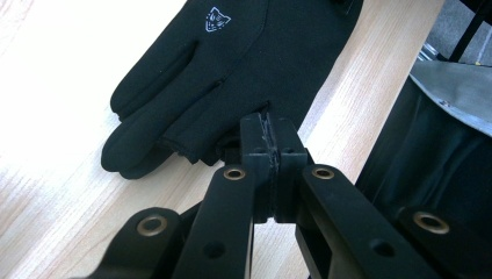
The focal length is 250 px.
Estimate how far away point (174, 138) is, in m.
0.14
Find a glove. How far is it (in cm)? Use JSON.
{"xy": [239, 58], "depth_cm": 16.4}
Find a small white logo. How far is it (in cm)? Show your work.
Position in the image: (217, 20)
Edge pixels: (206, 15), (222, 26)
Apparent size = √((222 - 206)² + (26 - 15)²) = 19 px
True size ≈ 1.2 cm
Distance = focal length × true size / apparent size = 250 × 1.2 / 19 = 15.8 cm
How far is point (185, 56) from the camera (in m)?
0.16
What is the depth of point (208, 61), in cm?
15.9
